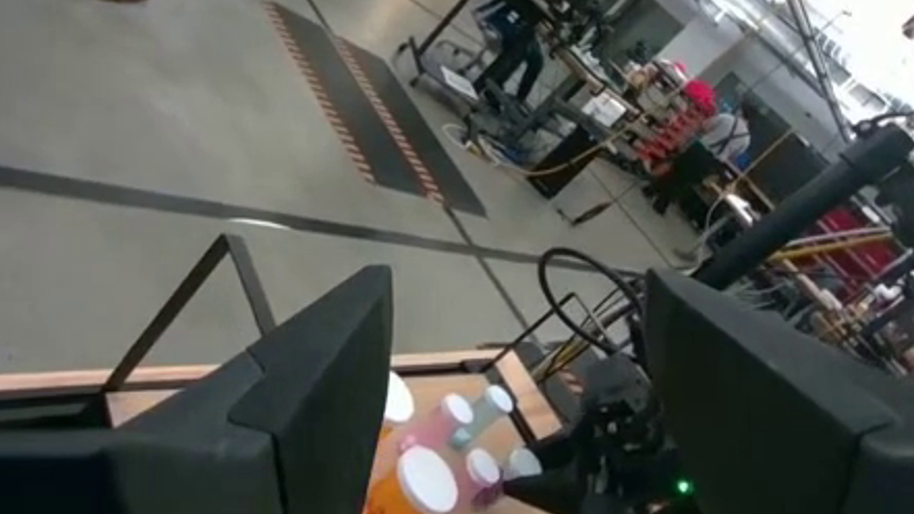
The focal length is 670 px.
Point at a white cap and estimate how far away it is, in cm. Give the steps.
Location: (427, 483)
Opposite edges: (402, 455), (453, 507)
Apparent size = sqrt((453 - 402)^2 + (507 - 455)^2) = 73 px
Physical size ≈ 4.6 cm
Distance from the camera = focal length * physical size / apparent size = 670 * 4.6 / 73 = 42.2 cm
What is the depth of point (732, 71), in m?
4.884
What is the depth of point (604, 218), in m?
4.773
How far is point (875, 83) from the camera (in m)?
4.424
